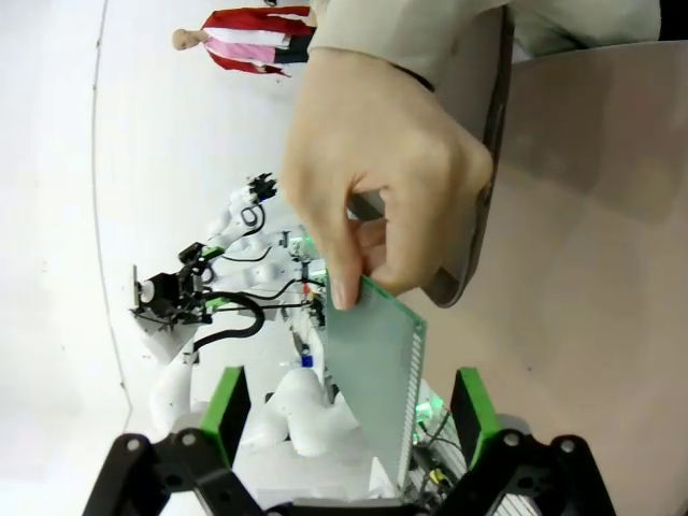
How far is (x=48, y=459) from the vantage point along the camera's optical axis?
2.481m

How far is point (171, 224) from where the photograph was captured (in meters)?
2.879

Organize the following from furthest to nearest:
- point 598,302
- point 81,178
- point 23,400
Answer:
point 23,400 > point 81,178 > point 598,302

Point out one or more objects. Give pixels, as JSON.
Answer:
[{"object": "held PCB", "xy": [377, 361]}]

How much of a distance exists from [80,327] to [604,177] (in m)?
3.743

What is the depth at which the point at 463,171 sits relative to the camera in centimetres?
17.2

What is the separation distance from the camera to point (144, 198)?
2745 mm

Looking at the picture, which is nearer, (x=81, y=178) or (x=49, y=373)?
(x=81, y=178)

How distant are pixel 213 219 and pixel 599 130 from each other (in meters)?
2.958

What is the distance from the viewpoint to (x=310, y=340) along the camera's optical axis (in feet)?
7.872

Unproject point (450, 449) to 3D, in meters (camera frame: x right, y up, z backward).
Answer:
(0.283, -0.477, -0.902)

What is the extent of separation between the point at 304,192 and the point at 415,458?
100.8cm

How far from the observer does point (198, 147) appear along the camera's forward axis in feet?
9.073

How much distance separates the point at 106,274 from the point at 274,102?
1998mm

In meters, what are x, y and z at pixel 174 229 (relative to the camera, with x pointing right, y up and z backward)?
(-1.359, 0.307, -2.899)

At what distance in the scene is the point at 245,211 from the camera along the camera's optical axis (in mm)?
1950

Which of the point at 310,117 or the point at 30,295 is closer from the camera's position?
the point at 310,117

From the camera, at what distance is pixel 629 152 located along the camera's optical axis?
0.299 meters
